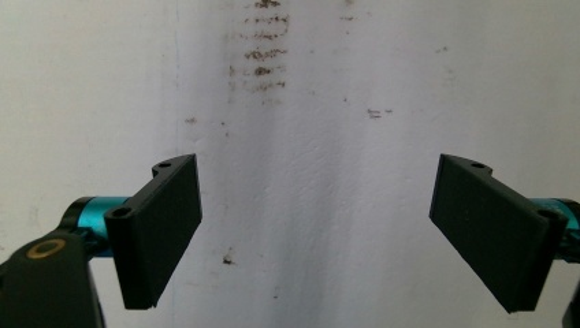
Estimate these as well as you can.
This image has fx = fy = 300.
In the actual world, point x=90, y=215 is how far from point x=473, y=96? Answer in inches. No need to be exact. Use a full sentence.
Taking depth into account, point x=90, y=215 and point x=473, y=96 are 8 in apart.
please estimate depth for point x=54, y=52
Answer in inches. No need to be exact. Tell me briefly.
The range from the camera to point x=54, y=52 is 8 in.
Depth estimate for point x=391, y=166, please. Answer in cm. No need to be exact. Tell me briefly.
The range from the camera to point x=391, y=166 is 20 cm.
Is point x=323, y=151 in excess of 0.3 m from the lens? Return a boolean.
False
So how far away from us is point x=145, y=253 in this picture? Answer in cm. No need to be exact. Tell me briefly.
Along the camera's viewing axis, point x=145, y=253 is 7 cm out.
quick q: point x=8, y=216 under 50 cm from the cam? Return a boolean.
True
